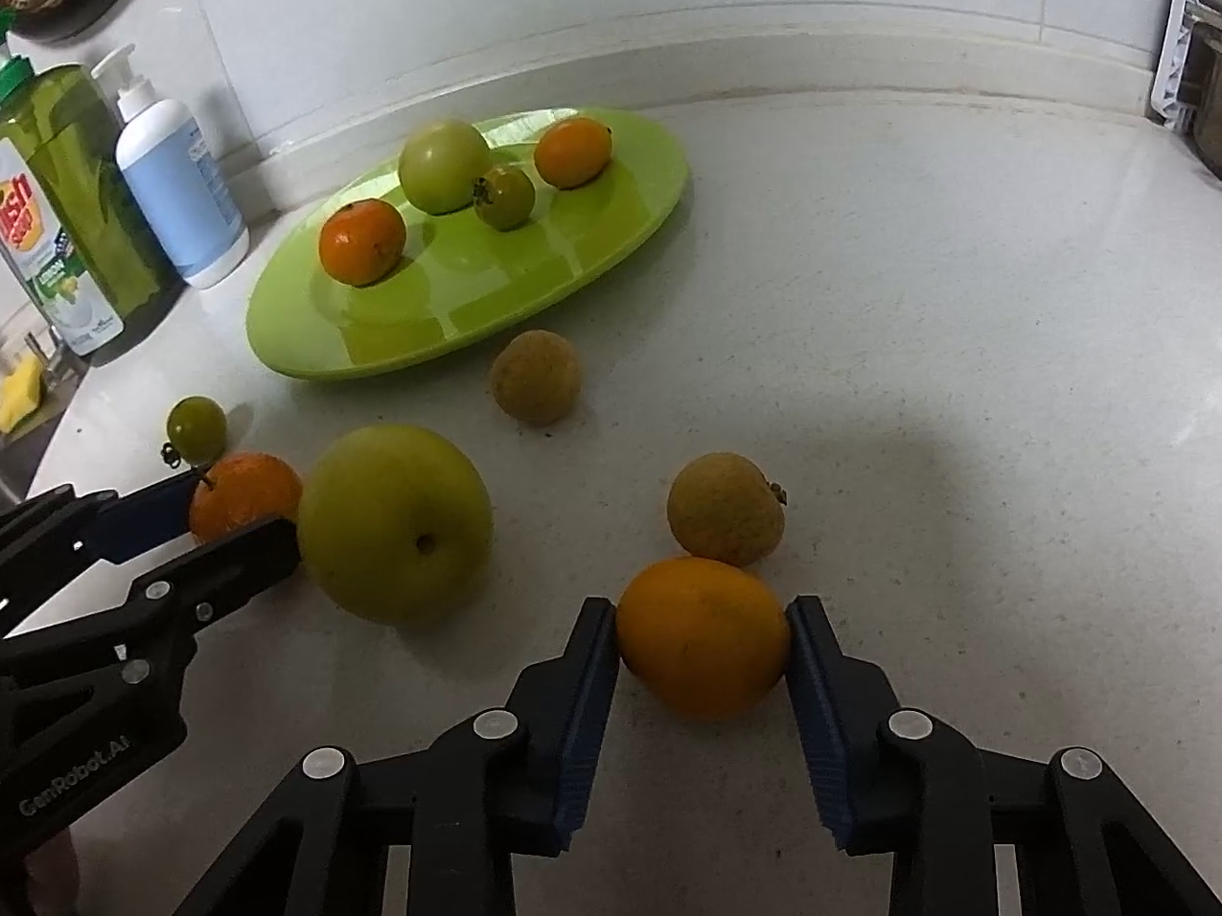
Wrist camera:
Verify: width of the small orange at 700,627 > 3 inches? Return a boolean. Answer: False
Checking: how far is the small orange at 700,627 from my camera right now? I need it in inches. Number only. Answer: 4.1
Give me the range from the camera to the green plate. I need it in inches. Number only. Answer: 8.8
